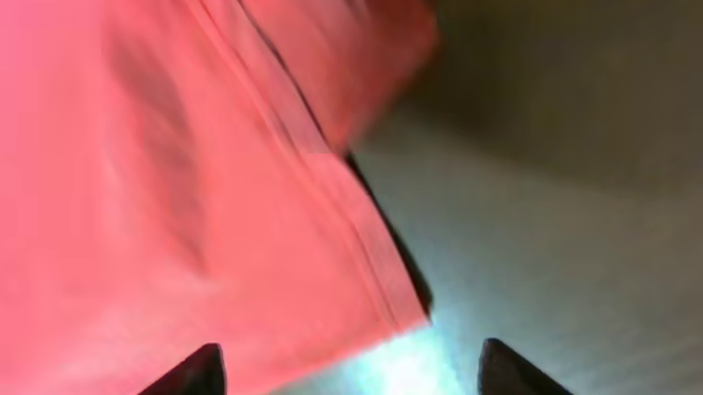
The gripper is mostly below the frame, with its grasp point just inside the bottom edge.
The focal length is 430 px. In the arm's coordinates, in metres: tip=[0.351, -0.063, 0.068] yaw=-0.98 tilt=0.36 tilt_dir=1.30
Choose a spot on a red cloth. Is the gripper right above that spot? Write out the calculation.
Red cloth: at (159, 227)
Going straight down, the gripper lands at: (398, 277)
Offset right in the picture ≈ -0.110 m
Offset up in the picture ≈ 0.015 m
Picture right, in the arm's axes = (cos(yaw), sin(yaw)) = (cos(-0.98), sin(-0.98)) = (0.557, -0.830)
Picture up, in the arm's axes = (-sin(yaw), cos(yaw)) = (0.830, 0.557)
Move = offset right × picture right + offset up × picture up = -0.110 × (0.557, -0.830) + 0.015 × (0.830, 0.557) = (-0.049, 0.100) m
Target = tip + move = (0.351, -0.063) + (-0.049, 0.100) = (0.302, 0.037) m
Distance to move = √((-0.049)² + 0.100²) = 0.111 m
Lined up (within 0.02 m)? 0.111 ≥ 0.02, so no
